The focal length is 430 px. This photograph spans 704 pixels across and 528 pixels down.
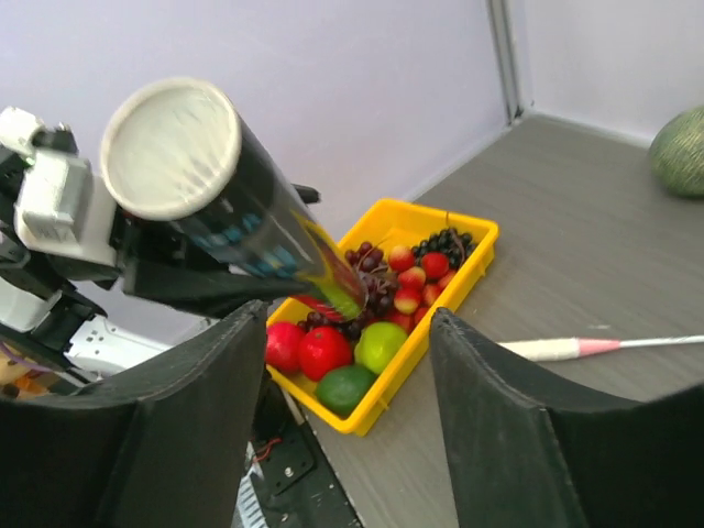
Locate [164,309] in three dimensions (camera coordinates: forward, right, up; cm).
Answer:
(79.6, -35.1, -8.5)

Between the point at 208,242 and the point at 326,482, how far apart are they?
420 millimetres

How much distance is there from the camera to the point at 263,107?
2.342ft

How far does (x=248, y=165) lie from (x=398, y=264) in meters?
0.431

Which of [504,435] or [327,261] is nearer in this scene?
[504,435]

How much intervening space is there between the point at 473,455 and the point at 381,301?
52.0 cm

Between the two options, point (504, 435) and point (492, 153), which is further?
point (492, 153)

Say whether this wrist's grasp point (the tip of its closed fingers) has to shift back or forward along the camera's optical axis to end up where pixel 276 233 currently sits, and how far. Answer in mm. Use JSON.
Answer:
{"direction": "forward", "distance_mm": 107}

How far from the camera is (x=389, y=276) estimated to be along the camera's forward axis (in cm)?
64.9

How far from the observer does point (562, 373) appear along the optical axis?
0.513 m

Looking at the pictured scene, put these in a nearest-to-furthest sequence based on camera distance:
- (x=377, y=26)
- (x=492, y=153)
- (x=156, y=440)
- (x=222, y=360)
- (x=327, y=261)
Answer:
(x=156, y=440) → (x=222, y=360) → (x=327, y=261) → (x=377, y=26) → (x=492, y=153)

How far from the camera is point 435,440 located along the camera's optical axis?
51.9 cm

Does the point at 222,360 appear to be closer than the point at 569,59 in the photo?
Yes

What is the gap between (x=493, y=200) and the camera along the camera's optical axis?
2.508ft

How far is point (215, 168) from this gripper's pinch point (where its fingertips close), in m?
0.095

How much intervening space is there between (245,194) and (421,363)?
0.448m

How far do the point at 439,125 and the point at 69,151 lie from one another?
0.772 m

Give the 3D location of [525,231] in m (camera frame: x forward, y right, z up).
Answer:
(0.688, 0.275, 0.051)

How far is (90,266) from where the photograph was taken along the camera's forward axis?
28.3 centimetres

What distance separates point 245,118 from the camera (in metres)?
0.710

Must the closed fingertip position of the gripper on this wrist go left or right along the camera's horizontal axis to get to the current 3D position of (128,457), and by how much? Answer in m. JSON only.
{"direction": "left", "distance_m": 0.029}

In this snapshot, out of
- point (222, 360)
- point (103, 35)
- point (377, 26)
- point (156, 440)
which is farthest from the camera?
point (377, 26)

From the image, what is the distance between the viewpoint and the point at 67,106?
0.594 meters

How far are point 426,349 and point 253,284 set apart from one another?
365 mm

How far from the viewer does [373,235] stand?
2.599ft

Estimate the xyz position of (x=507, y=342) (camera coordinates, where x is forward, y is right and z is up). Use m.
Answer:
(0.568, 0.203, -0.104)

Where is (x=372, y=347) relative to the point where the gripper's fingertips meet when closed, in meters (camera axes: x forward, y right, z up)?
(0.418, 0.027, -0.092)
